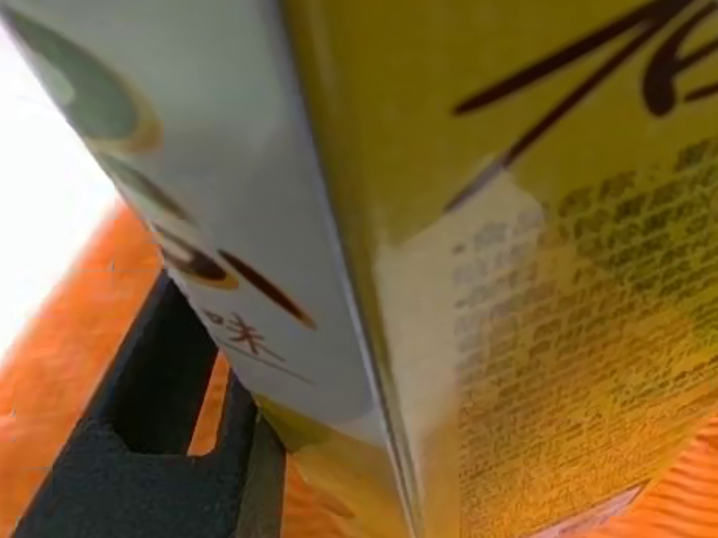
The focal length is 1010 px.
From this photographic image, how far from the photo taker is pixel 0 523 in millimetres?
276

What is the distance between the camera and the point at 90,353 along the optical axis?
12.74 inches

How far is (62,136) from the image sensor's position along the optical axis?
0.45 metres

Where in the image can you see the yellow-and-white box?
(567, 88)

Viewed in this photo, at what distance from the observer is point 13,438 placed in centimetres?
29.5
